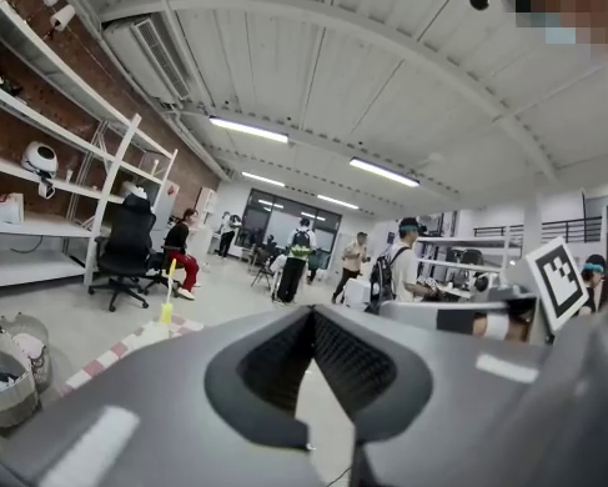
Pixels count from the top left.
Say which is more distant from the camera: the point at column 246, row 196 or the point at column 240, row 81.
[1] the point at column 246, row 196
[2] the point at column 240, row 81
[1]
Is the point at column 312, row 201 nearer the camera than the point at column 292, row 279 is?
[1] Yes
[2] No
[2]
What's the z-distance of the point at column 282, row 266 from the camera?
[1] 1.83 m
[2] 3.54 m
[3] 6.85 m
[2]
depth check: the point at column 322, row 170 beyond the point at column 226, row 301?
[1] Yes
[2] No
[1]
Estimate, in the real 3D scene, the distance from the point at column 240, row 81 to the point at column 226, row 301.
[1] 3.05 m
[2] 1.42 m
[1]
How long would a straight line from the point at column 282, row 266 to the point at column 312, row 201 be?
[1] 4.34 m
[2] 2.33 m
[2]
